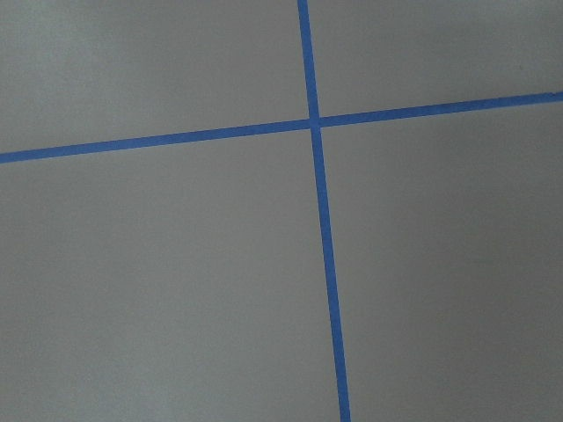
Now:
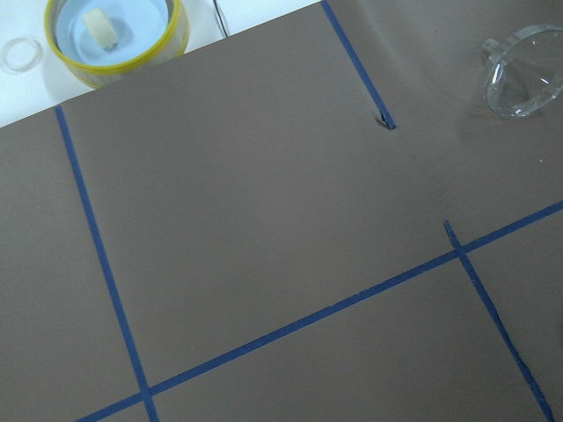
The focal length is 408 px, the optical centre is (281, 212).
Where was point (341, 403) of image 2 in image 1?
[529, 197]
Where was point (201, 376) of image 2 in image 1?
[380, 123]
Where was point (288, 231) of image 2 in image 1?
out of view
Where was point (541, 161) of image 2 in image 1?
out of view
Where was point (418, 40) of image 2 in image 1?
out of view
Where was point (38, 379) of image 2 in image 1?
[199, 72]
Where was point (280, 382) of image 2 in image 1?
[467, 156]
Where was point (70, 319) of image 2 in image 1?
[248, 18]
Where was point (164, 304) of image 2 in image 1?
[359, 33]
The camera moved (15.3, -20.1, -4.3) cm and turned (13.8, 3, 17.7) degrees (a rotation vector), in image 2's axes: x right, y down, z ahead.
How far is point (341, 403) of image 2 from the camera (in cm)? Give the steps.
Match in image 1: (529, 197)
Lens distortion: small
With the camera's turn undone = (529, 197) rotated by (-13.8, -3, -17.7) degrees = (500, 224)
Disparity in y = 224 - 403 = -179 px
Pixels from centre = 224 - 212 = 12 px
Depth = (focal length · move down - pixels from centre · move ahead) / disparity = (408 · (-20.1) - 12 · (-4.3)) / (-179) = (-8200.8 - (-51.6)) / (-179) = -8149.2 / (-179) = 45.5 cm
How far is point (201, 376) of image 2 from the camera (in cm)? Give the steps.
Match in image 1: (380, 123)
Lens distortion: small
With the camera's turn undone = (380, 123) rotated by (-13.8, -3, -17.7) degrees = (340, 200)
Disparity in y = 200 - 376 = -176 px
Pixels from centre = 200 - 212 = -12 px
Depth = (focal length · move down - pixels from centre · move ahead) / disparity = (408 · (-20.1) - (-12) · (-4.3)) / (-176) = (-8200.8 - 51.6) / (-176) = -8252.4 / (-176) = 46.9 cm
